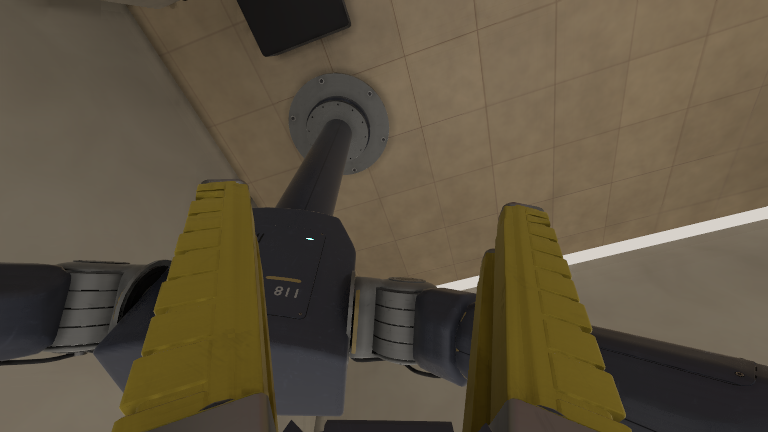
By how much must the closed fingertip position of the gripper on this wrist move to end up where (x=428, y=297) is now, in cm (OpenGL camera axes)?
(6.6, -10.8, -23.8)

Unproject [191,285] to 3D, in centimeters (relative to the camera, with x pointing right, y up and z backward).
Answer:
(-5.1, -1.8, -7.3)

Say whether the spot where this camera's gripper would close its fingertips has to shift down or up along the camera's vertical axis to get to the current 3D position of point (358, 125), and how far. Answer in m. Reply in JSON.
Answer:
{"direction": "up", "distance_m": 0.463}

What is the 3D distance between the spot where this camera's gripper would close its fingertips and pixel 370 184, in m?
1.59

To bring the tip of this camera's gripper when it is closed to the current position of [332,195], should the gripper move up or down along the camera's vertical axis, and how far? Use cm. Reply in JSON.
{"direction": "up", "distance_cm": 6.4}

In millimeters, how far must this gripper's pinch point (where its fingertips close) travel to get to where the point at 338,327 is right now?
280

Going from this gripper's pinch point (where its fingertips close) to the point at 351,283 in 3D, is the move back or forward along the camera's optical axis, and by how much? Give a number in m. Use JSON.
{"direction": "forward", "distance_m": 0.264}

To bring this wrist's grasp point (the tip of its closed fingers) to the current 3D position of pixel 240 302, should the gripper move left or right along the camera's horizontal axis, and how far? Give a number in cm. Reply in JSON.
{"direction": "left", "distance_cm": 3.4}

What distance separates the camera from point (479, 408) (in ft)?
0.28

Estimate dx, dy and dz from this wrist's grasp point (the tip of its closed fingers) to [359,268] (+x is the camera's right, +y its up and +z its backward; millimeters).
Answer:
(-182, -393, -1951)

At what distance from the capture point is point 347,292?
0.43 m

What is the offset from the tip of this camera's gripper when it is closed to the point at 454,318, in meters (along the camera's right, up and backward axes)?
(0.090, -0.120, -0.192)

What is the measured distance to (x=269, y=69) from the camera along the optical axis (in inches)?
54.12

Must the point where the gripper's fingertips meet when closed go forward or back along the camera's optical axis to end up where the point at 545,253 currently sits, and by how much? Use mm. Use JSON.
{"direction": "back", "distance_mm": 43}

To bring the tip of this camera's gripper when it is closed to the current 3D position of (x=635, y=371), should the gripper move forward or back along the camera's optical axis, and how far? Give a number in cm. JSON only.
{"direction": "forward", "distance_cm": 6.4}

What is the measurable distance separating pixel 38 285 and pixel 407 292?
18.09 inches

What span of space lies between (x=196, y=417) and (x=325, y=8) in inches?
54.54

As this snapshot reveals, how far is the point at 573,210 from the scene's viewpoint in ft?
6.14

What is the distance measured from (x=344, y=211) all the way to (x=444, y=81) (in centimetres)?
96.5

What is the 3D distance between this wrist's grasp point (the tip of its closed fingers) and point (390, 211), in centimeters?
169.0
